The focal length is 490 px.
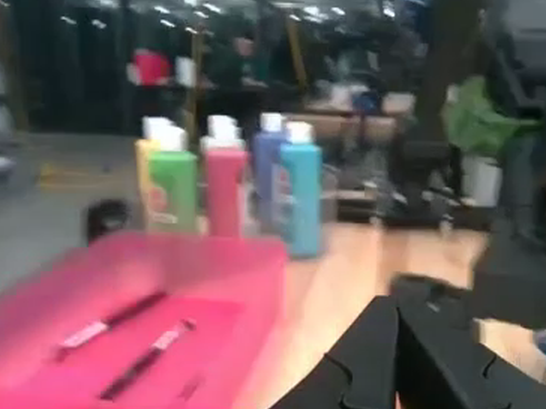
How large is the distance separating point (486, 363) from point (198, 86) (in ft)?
14.170

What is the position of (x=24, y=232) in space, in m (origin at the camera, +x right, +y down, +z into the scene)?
(-1.541, 0.190, 3.366)

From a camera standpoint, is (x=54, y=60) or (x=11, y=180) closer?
(x=11, y=180)

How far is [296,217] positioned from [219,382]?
32.3cm

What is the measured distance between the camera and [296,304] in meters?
0.518

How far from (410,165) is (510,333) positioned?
0.350 m

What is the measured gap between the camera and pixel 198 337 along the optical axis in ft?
1.533

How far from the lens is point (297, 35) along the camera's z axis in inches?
161.17

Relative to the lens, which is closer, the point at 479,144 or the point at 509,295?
the point at 509,295

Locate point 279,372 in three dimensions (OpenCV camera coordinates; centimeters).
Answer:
(0.7, 14.3, 41.0)

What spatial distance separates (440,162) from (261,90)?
345.6 centimetres

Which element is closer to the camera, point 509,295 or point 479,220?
point 509,295

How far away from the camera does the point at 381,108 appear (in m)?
2.148

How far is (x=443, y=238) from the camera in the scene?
2.253 feet

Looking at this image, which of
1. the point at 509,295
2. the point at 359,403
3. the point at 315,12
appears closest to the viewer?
the point at 359,403

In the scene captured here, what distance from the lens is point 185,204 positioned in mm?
563

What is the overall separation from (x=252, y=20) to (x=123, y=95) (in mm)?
1397

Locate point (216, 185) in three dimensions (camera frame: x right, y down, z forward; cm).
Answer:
(-6.1, -2.2, 58.0)

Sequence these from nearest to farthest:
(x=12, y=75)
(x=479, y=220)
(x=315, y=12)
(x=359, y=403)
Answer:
(x=359, y=403)
(x=479, y=220)
(x=315, y=12)
(x=12, y=75)

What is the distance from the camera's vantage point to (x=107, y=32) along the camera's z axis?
464.5 centimetres

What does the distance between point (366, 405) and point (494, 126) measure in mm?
759

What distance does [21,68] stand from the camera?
16.281 ft

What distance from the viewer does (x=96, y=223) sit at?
740 millimetres
